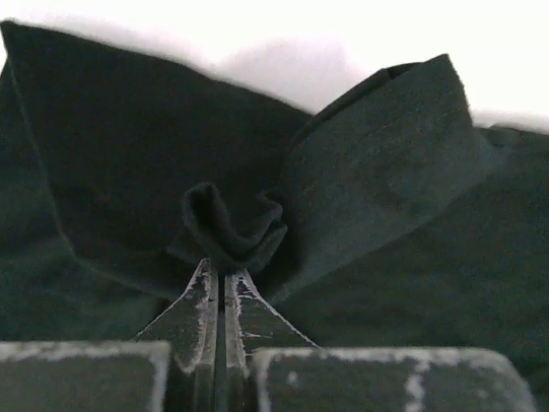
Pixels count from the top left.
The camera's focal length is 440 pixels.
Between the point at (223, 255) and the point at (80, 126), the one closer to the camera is the point at (223, 255).
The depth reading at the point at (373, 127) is 15.2 cm.
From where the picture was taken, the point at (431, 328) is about 26.6 cm away.
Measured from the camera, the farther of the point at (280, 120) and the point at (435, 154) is the point at (280, 120).
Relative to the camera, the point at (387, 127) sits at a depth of 15.2 cm.
